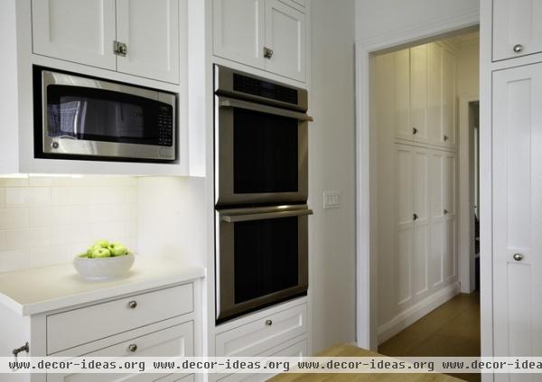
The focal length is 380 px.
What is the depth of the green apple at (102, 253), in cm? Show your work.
Opposite edges: (91, 253), (111, 253)
Real span ≈ 7.9 cm
Apparent span = 111 − 91 = 20 px
Distance from the camera = focal length × real span / apparent span = 380 × 7.9 / 20 = 150.1 cm
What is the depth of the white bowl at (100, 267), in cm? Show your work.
Opposite edges: (73, 264), (134, 260)
Real span ≈ 24.9 cm
Apparent span = √((134 − 73)² + (264 − 260)²) = 61 px
Distance from the camera = focal length × real span / apparent span = 380 × 24.9 / 61 = 155.1 cm
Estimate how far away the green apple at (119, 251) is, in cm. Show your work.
Opposite edges: (110, 251), (128, 249)
Real span ≈ 7.8 cm
Apparent span = √((128 − 110)² + (251 − 249)²) = 18 px
Distance from the camera = focal length × real span / apparent span = 380 × 7.8 / 18 = 164.7 cm
